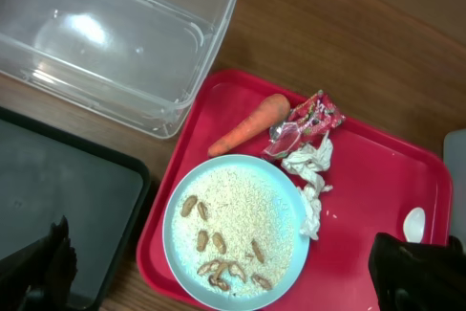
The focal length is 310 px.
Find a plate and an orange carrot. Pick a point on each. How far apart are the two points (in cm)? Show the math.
Plate: at (247, 162), depth ~ 40.2 cm
Orange carrot: at (271, 111), depth ~ 41.2 cm
Offset across the image ~ 7.4 cm
Depth offset = 41.2 - 40.2 = 1.0 cm
Total distance = sqrt(offset across the image**2 + depth offset**2) = sqrt(7.4**2 + 1.0**2) = 7.5 cm
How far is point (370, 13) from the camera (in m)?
0.536
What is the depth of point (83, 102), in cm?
39.6
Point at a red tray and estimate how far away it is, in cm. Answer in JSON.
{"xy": [388, 177], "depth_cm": 46.1}
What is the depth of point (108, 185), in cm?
37.7
